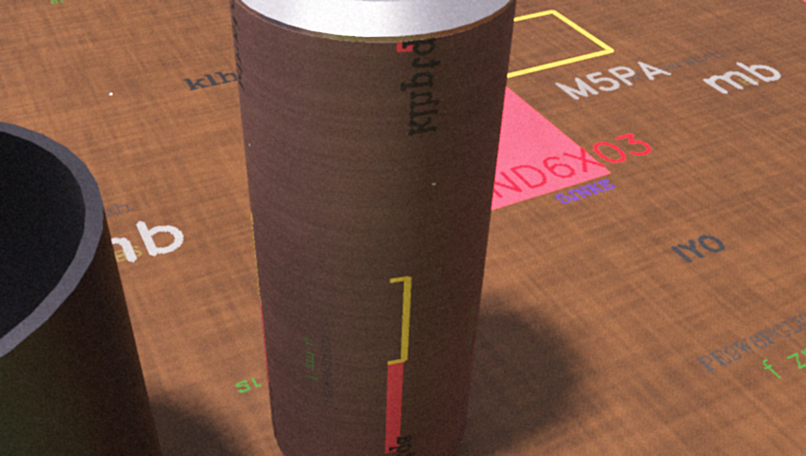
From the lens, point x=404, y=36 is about 13.8 centimeters away.
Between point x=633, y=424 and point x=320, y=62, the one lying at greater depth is point x=633, y=424.
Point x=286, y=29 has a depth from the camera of 14.1 centimeters.
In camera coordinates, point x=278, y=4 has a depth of 14.2 centimeters.
